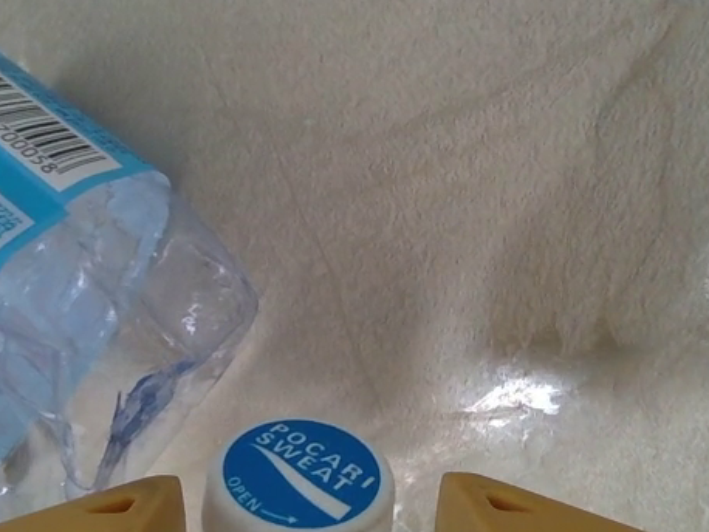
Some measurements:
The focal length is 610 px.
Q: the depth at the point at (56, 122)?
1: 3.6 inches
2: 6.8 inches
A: 1: 3.6 inches
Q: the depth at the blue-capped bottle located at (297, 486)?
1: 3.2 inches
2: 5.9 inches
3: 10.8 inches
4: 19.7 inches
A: 1: 3.2 inches
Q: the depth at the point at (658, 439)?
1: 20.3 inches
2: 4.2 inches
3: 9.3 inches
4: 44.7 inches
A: 2: 4.2 inches
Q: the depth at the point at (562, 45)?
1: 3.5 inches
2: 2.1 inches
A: 1: 3.5 inches
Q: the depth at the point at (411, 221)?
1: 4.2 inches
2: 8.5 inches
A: 1: 4.2 inches
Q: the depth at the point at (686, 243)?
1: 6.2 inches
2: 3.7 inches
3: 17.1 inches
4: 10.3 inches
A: 2: 3.7 inches
